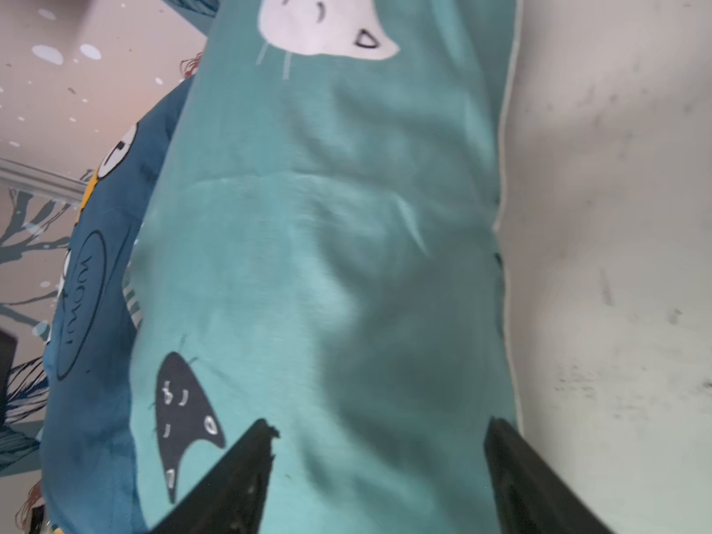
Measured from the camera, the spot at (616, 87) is 192 millimetres away.
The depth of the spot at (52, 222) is 736 millimetres.
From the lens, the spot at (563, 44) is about 220 millimetres away.
